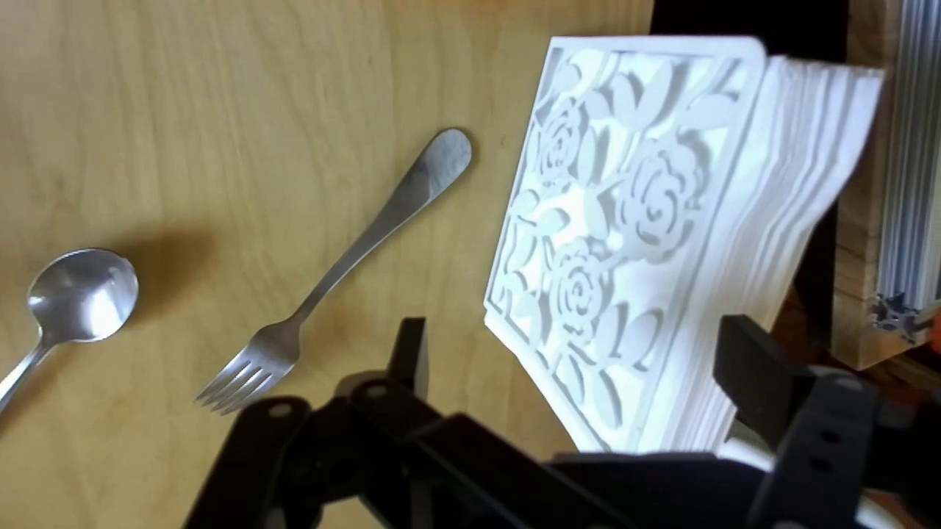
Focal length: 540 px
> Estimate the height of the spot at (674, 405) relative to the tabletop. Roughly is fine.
Approx. 160 mm
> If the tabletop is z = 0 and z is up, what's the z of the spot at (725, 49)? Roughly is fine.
Approx. 139 mm
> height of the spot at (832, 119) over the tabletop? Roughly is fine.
Approx. 166 mm
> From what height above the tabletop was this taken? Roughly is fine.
Approx. 283 mm
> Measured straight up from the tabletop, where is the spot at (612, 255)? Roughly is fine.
Approx. 111 mm
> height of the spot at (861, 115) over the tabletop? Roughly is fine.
Approx. 169 mm
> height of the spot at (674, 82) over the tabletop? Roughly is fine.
Approx. 119 mm
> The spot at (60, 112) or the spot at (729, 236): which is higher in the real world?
The spot at (729, 236)
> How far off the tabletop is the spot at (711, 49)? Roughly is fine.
Approx. 133 mm
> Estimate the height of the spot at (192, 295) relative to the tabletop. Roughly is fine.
Approx. 0 mm
